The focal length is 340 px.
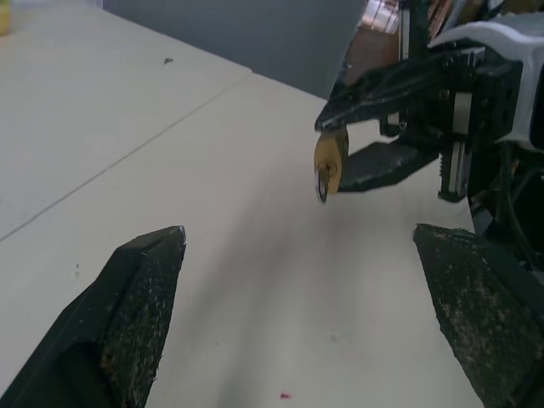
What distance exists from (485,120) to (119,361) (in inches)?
6.53

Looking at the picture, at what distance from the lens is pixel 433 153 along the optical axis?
0.532 feet

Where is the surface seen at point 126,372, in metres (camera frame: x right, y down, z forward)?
(-0.028, 0.032, 0.063)

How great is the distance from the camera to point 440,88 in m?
0.14

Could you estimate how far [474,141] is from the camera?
0.15 metres

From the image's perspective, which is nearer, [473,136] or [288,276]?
[473,136]

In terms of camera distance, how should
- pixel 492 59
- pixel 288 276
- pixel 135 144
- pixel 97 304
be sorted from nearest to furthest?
pixel 97 304
pixel 492 59
pixel 288 276
pixel 135 144

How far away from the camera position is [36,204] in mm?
259

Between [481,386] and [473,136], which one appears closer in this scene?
[481,386]

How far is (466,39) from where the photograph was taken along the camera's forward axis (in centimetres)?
14.6

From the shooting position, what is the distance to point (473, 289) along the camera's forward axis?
7.3cm

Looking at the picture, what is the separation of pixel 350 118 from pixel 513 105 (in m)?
0.08

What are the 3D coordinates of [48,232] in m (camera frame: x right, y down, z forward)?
(-0.163, 0.019, 0.244)

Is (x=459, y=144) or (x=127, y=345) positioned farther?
(x=459, y=144)

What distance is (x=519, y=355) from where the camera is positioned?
0.199 feet

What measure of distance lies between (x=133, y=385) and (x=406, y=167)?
0.464 feet

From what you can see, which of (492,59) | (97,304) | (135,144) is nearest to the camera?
(97,304)

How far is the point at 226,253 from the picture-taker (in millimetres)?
271

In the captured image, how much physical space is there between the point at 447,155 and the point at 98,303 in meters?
0.16

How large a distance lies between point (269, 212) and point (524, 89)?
0.22 meters

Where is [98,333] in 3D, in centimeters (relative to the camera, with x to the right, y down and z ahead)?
(-2.9, 2.1, 5.6)

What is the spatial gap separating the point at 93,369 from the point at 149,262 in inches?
0.92

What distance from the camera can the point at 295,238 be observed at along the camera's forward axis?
0.998ft
